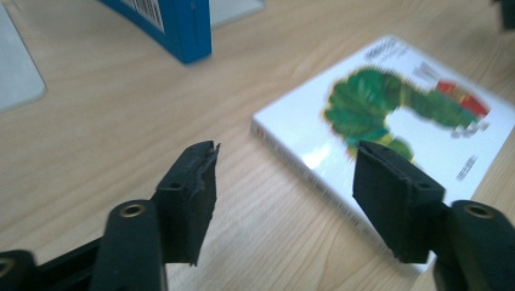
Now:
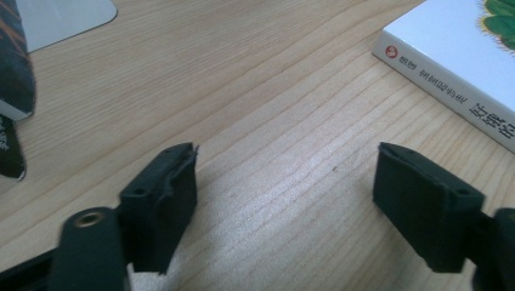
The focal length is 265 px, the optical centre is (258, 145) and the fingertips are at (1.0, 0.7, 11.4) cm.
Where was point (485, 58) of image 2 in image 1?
[318, 141]
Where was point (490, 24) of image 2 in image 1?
[328, 115]
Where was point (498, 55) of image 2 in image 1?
[328, 137]
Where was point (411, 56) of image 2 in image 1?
[271, 137]
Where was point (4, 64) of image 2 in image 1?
out of view
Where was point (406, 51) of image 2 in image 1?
[267, 133]
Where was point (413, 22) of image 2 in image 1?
[276, 111]
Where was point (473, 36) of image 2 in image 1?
[315, 123]
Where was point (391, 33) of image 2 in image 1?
[258, 120]
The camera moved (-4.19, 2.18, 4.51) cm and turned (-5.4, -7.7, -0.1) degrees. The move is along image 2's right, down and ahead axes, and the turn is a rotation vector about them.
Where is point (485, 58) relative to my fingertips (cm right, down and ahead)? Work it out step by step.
Same point in image 1: (318, 141)
Lens distortion: small
With the camera's turn undone = (318, 141) rotated by (5.4, 7.7, 0.1) degrees = (357, 115)
Disparity in x = 357 − 485 = -128 px
Pixels from centre = 357 − 258 = 99 px
Depth = (focal length × move right − pixels from centre × move ahead) / disparity = (265 × (-4.19) − 99 × 4.51) / (-128) = (-1110.35 − 446.49) / (-128) = -1556.84 / (-128) = 12.2 cm
Right of the camera ≈ 10.6 cm
Down from the camera ≈ -4.1 cm
From the fingertips = (right, down, depth) − fingertips = (10.6, -4.1, 12.2) − (1.0, 0.7, 11.4) = (9.6, -4.8, 0.8) cm
Between the fingers? no
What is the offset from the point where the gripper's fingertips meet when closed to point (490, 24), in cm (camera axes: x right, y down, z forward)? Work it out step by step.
Same point in image 1: (328, 115)
Lens distortion: small
With the camera's turn undone = (328, 115) rotated by (5.4, 7.7, 0.1) degrees = (369, 87)
Disparity in x = 369 − 490 = -121 px
Pixels from centre = 369 − 258 = 111 px
Depth = (focal length × move right − pixels from centre × move ahead) / disparity = (265 × (-4.19) − 111 × 4.51) / (-121) = (-1110.35 − 500.61) / (-121) = -1610.96 / (-121) = 13.3 cm
Right of the camera ≈ 11.8 cm
Down from the camera ≈ -6.1 cm
From the fingertips = (right, down, depth) − fingertips = (11.8, -6.1, 13.3) − (1.0, 0.7, 11.4) = (10.8, -6.8, 1.9) cm
Between the fingers? no
